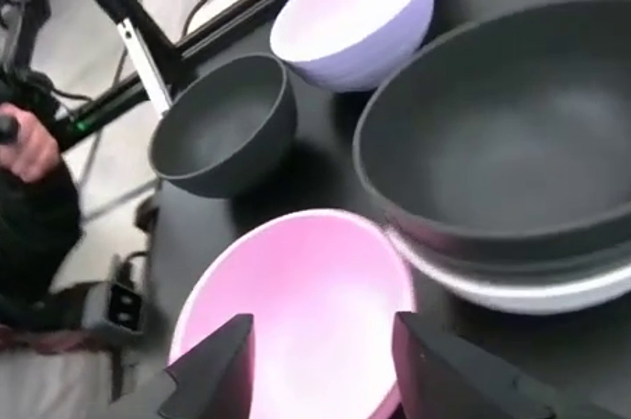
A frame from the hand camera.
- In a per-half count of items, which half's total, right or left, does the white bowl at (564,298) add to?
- Right
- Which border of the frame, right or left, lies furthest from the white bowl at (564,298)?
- Left
